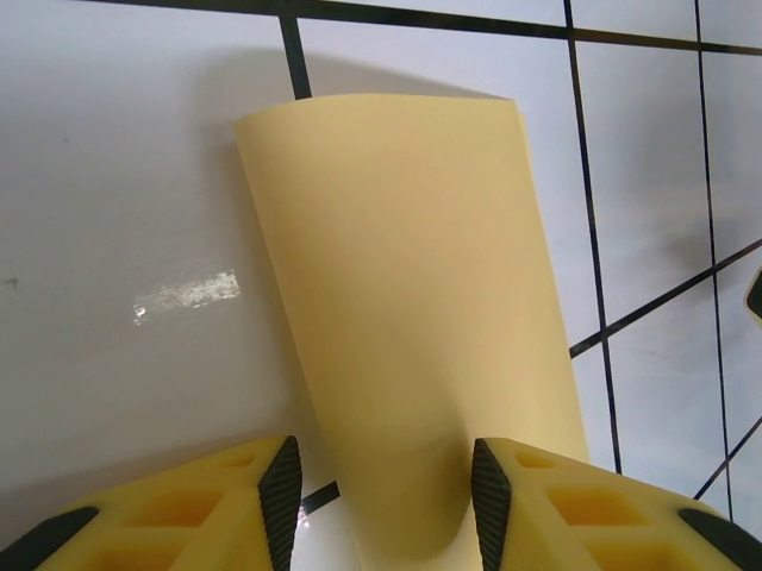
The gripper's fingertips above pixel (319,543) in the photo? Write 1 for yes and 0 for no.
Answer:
1
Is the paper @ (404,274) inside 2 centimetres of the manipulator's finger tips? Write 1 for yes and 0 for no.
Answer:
0
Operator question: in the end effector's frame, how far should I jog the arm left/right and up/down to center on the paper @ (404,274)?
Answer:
right by 0.3 centimetres / up by 3.5 centimetres
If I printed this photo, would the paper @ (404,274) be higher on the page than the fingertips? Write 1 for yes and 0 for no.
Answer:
1
